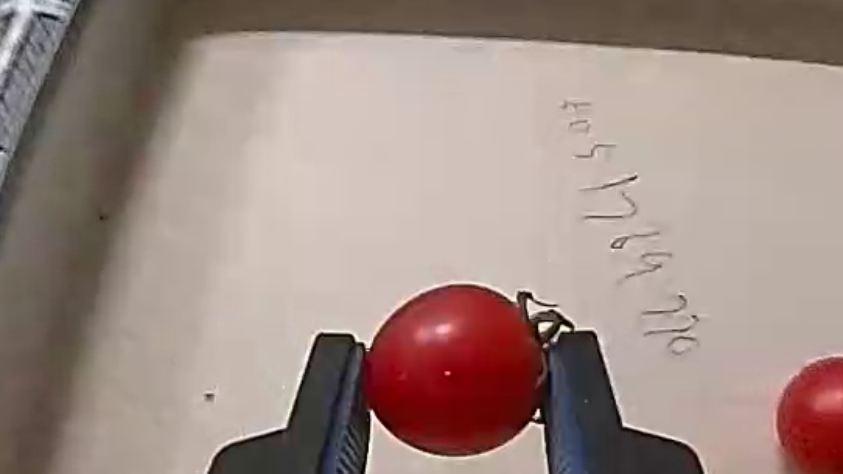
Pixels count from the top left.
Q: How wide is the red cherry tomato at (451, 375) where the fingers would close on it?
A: 22 millimetres
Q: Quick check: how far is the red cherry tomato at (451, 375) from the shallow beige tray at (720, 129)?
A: 104 millimetres
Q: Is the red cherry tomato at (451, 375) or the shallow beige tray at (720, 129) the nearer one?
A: the red cherry tomato
